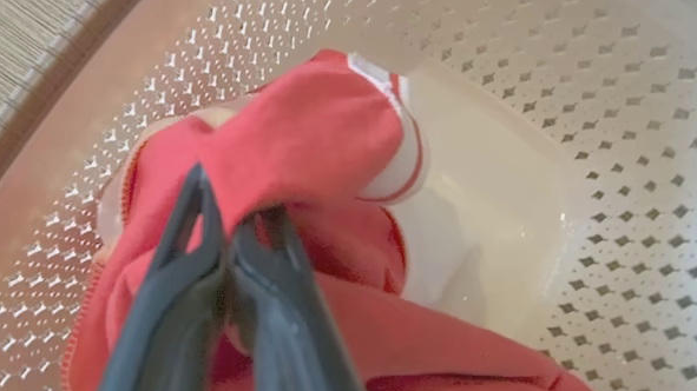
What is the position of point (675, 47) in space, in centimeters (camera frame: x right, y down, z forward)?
(11.7, -5.4, 22.3)

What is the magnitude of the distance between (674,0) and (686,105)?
0.156ft

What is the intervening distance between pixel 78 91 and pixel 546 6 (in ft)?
0.609

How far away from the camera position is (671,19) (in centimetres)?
21.3

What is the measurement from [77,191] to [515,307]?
0.716ft

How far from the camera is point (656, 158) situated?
0.264 meters

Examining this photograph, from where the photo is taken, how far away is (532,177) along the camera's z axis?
32.2 cm

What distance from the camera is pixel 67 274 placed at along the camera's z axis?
217 mm

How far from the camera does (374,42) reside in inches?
12.32

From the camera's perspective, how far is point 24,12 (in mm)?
314

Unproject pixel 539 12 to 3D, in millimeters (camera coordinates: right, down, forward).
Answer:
(79, -77, 247)

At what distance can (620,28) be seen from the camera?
230 mm

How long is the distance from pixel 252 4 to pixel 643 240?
0.630ft

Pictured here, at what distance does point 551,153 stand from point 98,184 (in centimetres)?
22.6

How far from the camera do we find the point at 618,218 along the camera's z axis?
11.36 inches

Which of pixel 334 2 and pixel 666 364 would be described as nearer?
pixel 666 364

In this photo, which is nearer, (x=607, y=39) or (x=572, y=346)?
(x=607, y=39)

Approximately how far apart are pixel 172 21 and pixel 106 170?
0.063 metres

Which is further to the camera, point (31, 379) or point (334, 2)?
point (334, 2)

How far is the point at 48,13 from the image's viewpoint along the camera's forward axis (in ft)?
1.035

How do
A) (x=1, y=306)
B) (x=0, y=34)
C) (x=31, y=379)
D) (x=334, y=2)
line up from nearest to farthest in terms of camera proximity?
(x=1, y=306), (x=31, y=379), (x=334, y=2), (x=0, y=34)

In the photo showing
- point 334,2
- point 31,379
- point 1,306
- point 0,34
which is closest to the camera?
point 1,306

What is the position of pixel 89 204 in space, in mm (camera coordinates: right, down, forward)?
(-99, 4, 210)
